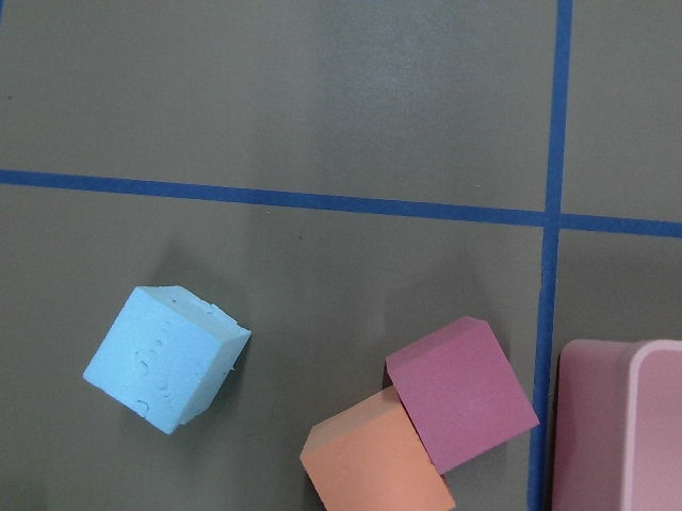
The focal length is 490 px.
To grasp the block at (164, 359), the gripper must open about 7.7 cm.
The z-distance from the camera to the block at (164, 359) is 27.6 cm.
